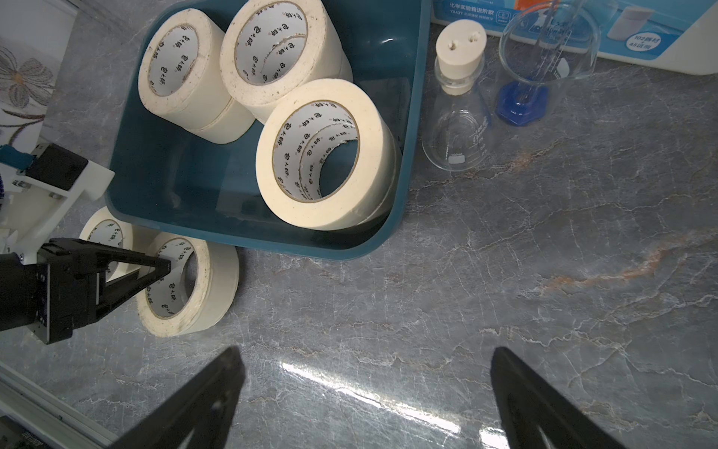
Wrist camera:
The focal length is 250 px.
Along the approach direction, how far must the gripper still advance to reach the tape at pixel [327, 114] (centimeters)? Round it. 18 cm
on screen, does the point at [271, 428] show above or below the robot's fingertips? Below
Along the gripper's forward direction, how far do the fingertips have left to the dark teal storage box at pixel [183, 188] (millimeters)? 269 mm
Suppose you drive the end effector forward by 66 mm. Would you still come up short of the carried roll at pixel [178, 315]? Yes
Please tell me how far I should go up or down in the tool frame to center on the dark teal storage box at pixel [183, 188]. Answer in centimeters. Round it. Down by 3 cm
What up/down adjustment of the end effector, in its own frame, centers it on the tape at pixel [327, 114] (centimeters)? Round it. Up by 6 cm
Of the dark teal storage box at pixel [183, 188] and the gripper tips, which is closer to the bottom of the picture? The gripper tips
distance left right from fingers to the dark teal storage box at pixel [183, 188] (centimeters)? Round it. Left by 26 cm
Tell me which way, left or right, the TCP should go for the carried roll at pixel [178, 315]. Left
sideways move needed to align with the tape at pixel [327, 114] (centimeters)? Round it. Left by 3 cm
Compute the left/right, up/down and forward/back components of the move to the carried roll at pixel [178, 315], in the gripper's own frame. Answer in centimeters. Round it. Left by 20 cm / down by 12 cm / forward by 13 cm
